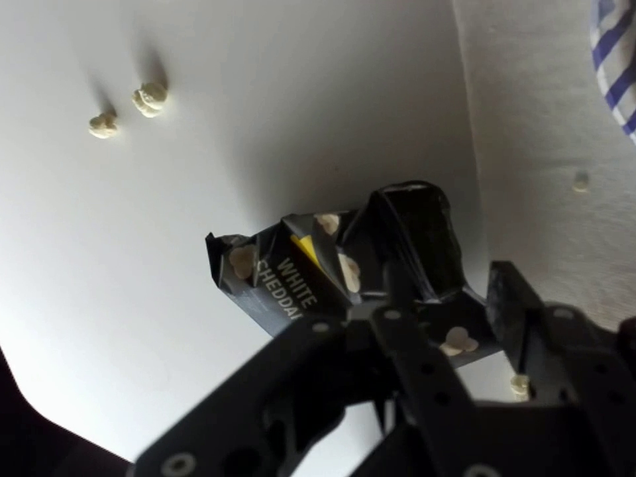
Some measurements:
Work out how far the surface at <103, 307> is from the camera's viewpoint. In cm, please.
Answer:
45.1
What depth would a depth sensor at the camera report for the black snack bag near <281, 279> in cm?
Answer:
24.4
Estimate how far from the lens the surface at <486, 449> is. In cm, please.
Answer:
7.2
